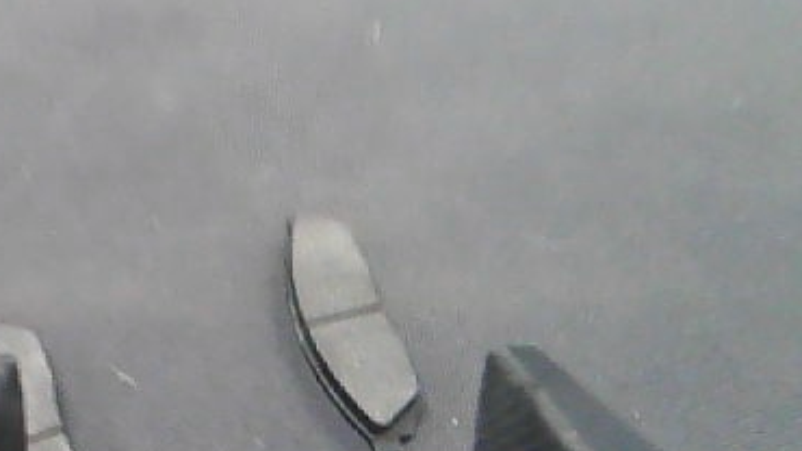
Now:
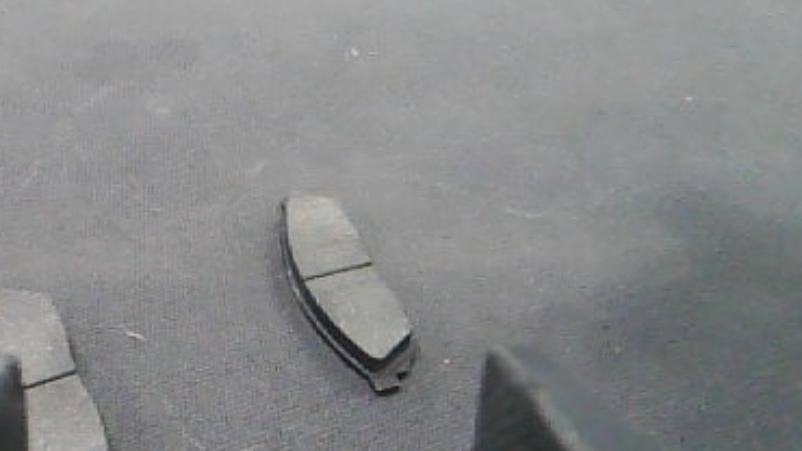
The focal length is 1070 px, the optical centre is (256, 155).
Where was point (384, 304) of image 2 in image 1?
[391, 357]
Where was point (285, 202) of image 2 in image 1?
[291, 224]
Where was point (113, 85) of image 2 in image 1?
[115, 65]
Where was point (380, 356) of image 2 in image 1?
[384, 421]
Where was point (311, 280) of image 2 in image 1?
[315, 326]
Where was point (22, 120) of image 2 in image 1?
[17, 106]
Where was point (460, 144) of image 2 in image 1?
[484, 152]
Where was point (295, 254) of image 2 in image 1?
[300, 292]
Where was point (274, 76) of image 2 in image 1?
[288, 60]
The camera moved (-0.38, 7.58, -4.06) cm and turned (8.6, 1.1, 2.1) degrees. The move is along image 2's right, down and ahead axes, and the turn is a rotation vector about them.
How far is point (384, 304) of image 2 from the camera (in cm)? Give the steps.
Match in image 1: (391, 357)
Lens distortion: small
With the camera's turn undone = (391, 357) rotated by (-8.6, -1.1, -2.1) degrees = (386, 524)
Disparity in y = 524 - 304 = 220 px
Pixels from centre = 524 - 155 = 369 px
Depth = (focal length * move down - pixels from centre * move ahead) / disparity = (1070 * 7.58 - 369 * (-4.06)) / 220 = (8110.6 - (-1498.14)) / 220 = 9608.74 / 220 = 43.7 cm
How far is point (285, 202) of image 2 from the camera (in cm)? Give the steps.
Match in image 1: (291, 224)
Lens distortion: small
With the camera's turn undone = (291, 224) rotated by (-8.6, -1.1, -2.1) degrees = (276, 387)
Disparity in y = 387 - 202 = 185 px
Pixels from centre = 387 - 155 = 232 px
Depth = (focal length * move down - pixels from centre * move ahead) / disparity = (1070 * 7.58 - 232 * (-4.06)) / 185 = (8110.6 - (-941.92)) / 185 = 9052.52 / 185 = 48.9 cm
